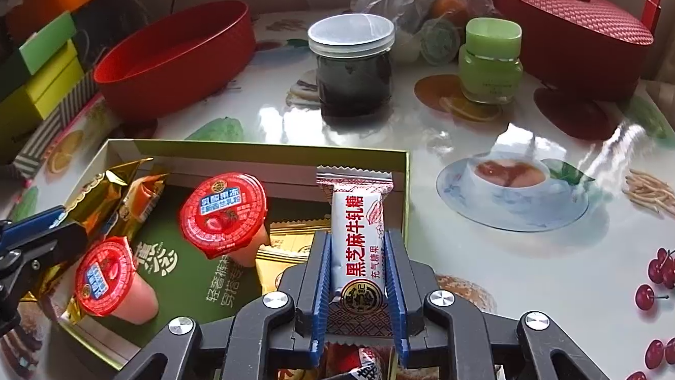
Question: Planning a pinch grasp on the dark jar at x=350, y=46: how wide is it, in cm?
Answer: 5.8 cm

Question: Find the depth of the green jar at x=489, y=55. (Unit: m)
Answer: 0.220 m

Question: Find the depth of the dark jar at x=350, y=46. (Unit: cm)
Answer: 21.7 cm

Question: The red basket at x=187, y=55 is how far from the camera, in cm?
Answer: 25.4 cm

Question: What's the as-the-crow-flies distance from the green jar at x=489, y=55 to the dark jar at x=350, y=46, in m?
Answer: 0.108 m

